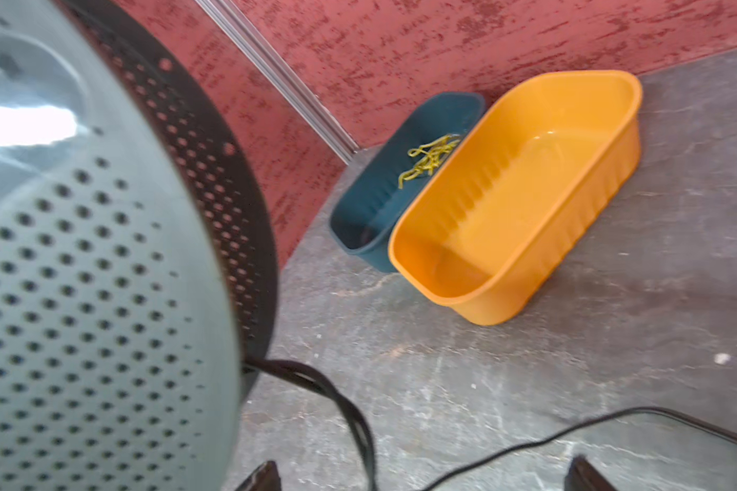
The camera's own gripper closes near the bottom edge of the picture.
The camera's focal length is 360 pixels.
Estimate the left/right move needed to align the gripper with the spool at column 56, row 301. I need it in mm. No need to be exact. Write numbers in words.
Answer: Left seventy-six millimetres.
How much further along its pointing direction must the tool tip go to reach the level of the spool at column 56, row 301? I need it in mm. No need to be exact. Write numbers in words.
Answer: Five millimetres.
